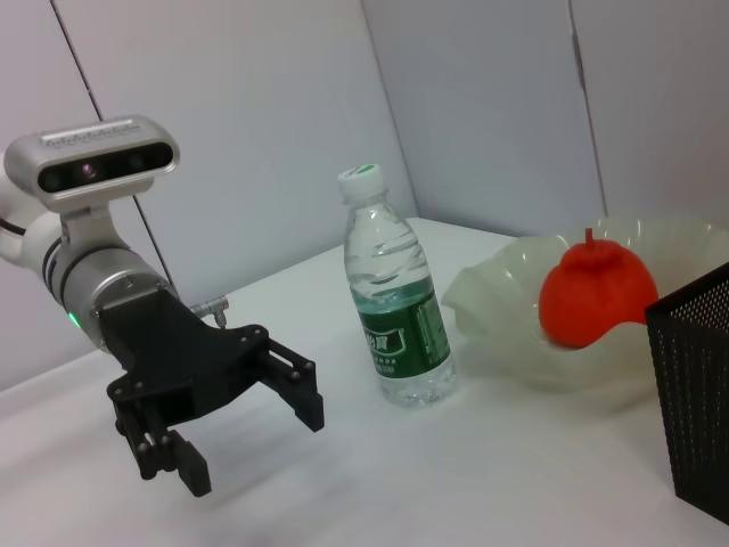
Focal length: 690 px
Query: check: width of the bottle near <399, 309> < 11 centimetres?
Result: yep
Query: How long does the bottle near <399, 309> measure from end to end?
Result: 18.1 centimetres
Query: closer to camera: the bottle near <399, 309> or the plate near <501, 296>?
Result: the bottle
Query: Work out how far the plate near <501, 296> is from the bottle near <399, 309>.
Result: 13.9 centimetres
